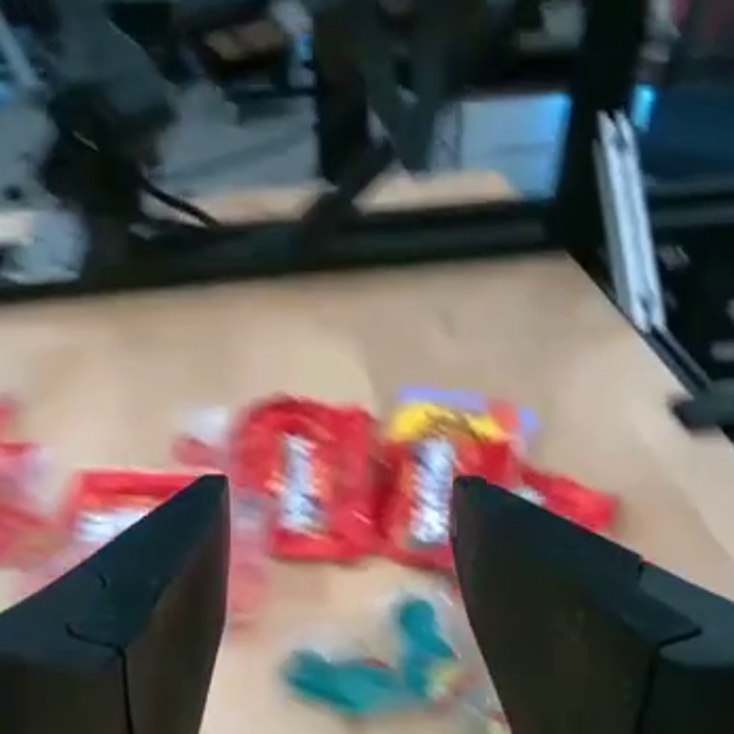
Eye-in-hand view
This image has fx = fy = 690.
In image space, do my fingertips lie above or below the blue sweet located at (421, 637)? above
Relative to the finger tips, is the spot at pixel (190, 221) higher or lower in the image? higher
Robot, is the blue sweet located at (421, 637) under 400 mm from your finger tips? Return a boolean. true
